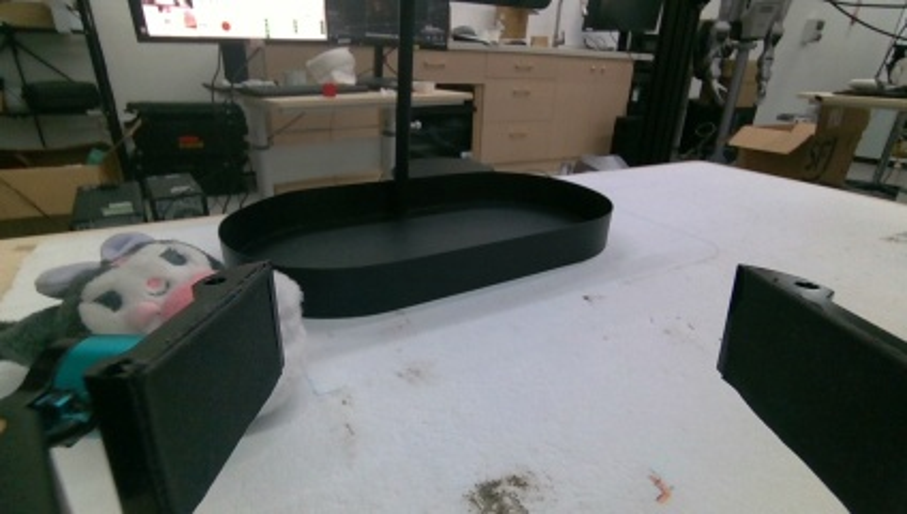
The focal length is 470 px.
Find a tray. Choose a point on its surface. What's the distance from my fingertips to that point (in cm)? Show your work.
Where the fingertips would meet: pixel (493, 287), depth: about 11.4 cm
Tray: pixel (392, 245), depth: about 35.1 cm
Ahead = object depth - fingertip depth = 35.1 - 11.4 = 23.7 cm
Right of the fingertips: about -5.6 cm
Down from the fingertips: about -1.6 cm
Total distance = sqrt(ahead^2 + right^2 + down^2) = sqrt(23.7^2 + (-5.6)^2 + (-1.6)^2) = 24.4 cm
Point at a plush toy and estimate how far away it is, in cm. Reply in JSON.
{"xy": [125, 294], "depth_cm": 17.3}
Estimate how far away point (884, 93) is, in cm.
165.7
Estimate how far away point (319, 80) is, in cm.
177.4
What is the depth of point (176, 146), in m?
2.444
